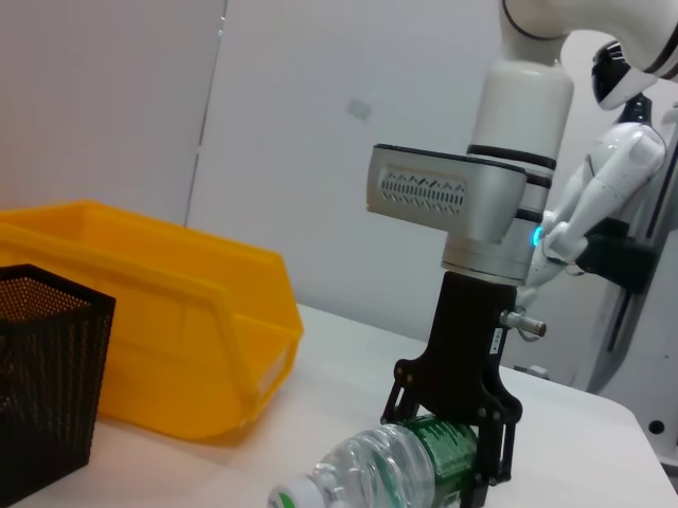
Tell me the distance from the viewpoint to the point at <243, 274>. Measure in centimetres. 54
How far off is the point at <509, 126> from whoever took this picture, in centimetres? 38
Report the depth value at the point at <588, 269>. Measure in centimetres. 196
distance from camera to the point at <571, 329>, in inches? 94
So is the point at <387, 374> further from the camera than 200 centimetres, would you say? No.
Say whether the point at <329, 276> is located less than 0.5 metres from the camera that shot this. No.
